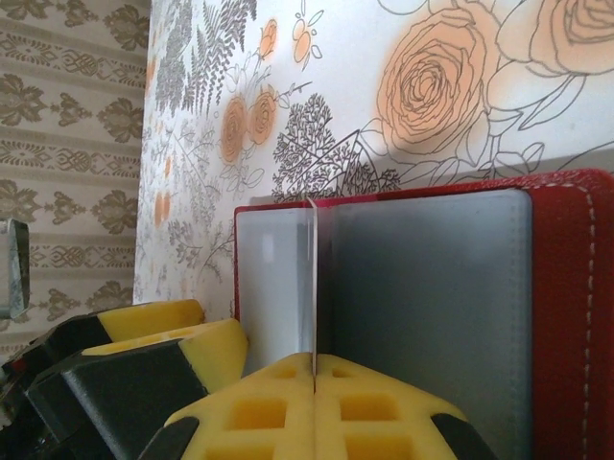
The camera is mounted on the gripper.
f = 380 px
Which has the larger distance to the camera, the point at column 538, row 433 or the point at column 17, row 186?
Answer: The point at column 17, row 186.
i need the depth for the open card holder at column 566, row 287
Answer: 6.2 centimeters.
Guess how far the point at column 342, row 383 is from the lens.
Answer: 7.4 centimeters.
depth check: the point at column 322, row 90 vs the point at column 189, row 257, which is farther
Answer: The point at column 189, row 257.
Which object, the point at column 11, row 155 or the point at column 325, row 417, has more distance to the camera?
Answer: The point at column 11, row 155.
